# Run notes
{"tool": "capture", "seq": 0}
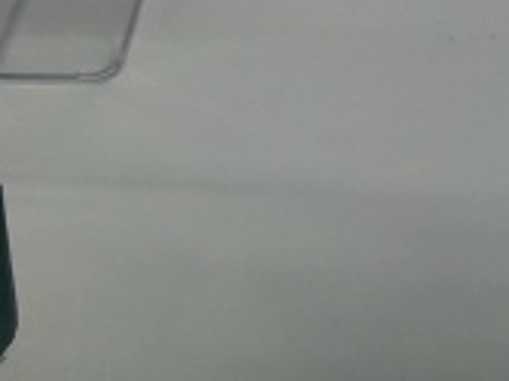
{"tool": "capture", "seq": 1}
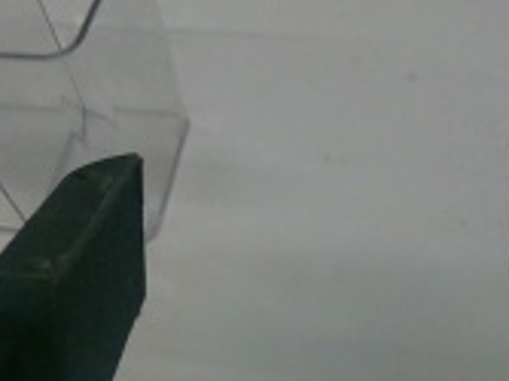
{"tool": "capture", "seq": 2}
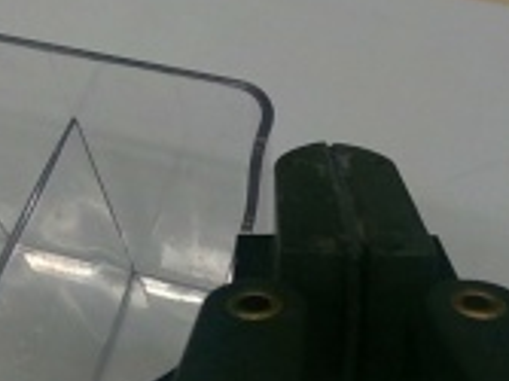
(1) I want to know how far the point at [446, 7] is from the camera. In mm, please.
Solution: 266 millimetres
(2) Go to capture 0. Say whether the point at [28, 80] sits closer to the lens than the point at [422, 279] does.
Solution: No
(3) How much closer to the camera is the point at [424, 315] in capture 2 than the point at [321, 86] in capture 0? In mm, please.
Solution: 123 millimetres
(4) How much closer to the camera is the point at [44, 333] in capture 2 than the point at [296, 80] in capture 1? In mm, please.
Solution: 61 millimetres
